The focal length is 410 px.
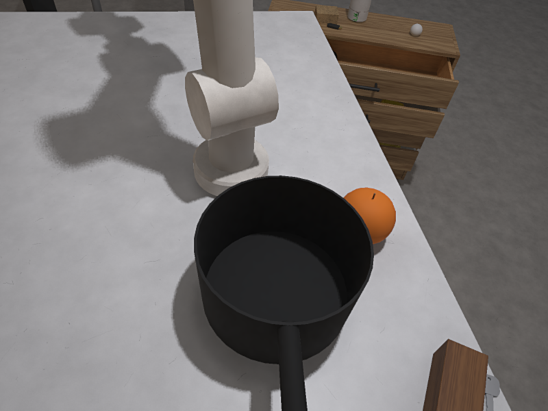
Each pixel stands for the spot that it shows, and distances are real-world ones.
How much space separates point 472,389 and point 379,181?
34.9 cm

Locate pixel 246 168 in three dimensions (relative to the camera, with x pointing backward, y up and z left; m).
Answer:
(-0.641, 0.057, 0.042)

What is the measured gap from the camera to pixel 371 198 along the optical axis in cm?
56.5

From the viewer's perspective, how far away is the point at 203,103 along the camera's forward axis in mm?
525

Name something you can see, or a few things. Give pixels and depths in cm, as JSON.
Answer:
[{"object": "key", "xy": [491, 391], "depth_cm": 48.2}, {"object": "pot", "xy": [281, 272], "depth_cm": 56.3}]

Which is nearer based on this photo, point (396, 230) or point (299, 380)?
point (299, 380)

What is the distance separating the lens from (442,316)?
54.3 cm

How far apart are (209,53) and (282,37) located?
535 mm

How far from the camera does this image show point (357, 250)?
50.8 centimetres

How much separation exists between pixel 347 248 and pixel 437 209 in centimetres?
123.7

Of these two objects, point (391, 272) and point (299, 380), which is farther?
point (391, 272)

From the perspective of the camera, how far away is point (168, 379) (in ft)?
1.528

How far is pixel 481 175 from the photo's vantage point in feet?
5.883

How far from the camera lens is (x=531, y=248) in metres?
1.553

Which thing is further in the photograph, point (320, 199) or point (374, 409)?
point (320, 199)

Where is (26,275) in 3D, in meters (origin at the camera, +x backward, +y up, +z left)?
(-0.534, -0.091, 0.319)

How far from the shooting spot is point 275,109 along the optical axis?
22.20 inches

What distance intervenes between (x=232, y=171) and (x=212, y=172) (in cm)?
3.0
